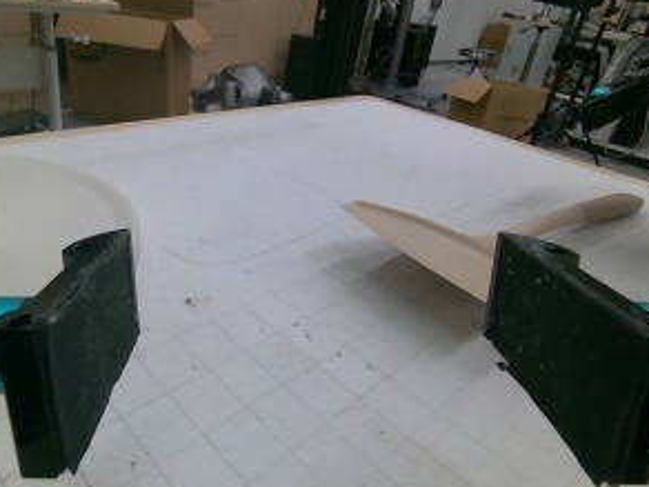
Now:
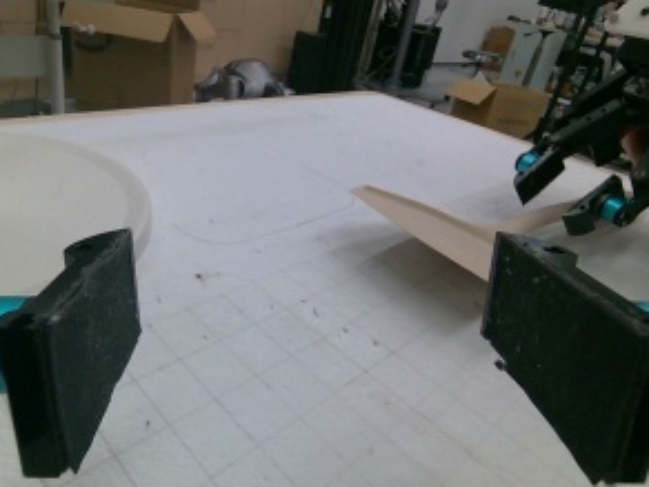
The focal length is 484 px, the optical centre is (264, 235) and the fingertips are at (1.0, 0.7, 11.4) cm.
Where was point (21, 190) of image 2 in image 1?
[6, 216]
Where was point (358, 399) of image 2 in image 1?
[352, 429]
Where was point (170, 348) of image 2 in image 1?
[157, 380]
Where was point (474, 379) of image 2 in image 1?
[471, 403]
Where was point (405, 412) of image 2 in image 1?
[400, 442]
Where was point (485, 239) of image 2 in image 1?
[482, 250]
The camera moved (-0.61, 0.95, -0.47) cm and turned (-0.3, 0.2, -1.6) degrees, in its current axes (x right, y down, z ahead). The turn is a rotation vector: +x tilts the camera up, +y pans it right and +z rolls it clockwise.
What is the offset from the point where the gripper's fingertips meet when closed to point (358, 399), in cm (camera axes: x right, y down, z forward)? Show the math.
In image 1: (352, 429)
Lens distortion: small
With the camera's turn undone = (352, 429) rotated by (0.3, -0.2, 1.6) degrees = (345, 428)
Shift in y = 428 - 399 = 29 px
Pixels from centre = 428 - 235 = 193 px
Depth = (focal length * move down - pixels from centre * move ahead) / shift = (484 * 0.95 - 193 * (-0.47)) / 29 = (459.8 - (-90.71)) / 29 = 550.51 / 29 = 19.0 cm
Right of the camera = (x - centre x) * depth / focal length = (358 - 264) * 19.0 / 484 = 3.7 cm
Down from the camera = (y - centre y) * depth / focal length = (399 - 235) * 19.0 / 484 = 6.4 cm
Offset = (right, down, depth) - fingertips = (3.7, 6.4, 19.0) - (1.0, 0.7, 11.4) = (2.7, 5.7, 7.6) cm
Between the fingers? no
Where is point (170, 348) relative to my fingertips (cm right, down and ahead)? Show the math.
In image 1: (157, 380)
Lens distortion: small
With the camera's turn undone = (157, 380) rotated by (0.3, -0.2, 1.6) degrees = (151, 374)
Shift in y = 374 - 348 = 26 px
Pixels from centre = 374 - 235 = 139 px
Depth = (focal length * move down - pixels from centre * move ahead) / shift = (484 * 0.95 - 139 * (-0.47)) / 26 = (459.8 - (-65.33)) / 26 = 525.13 / 26 = 20.2 cm
Right of the camera = (x - centre x) * depth / focal length = (170 - 264) * 20.2 / 484 = -3.9 cm
Down from the camera = (y - centre y) * depth / focal length = (348 - 235) * 20.2 / 484 = 4.7 cm
Offset = (right, down, depth) - fingertips = (-3.9, 4.7, 20.2) - (1.0, 0.7, 11.4) = (-4.9, 4.0, 8.8) cm
Between the fingers? no
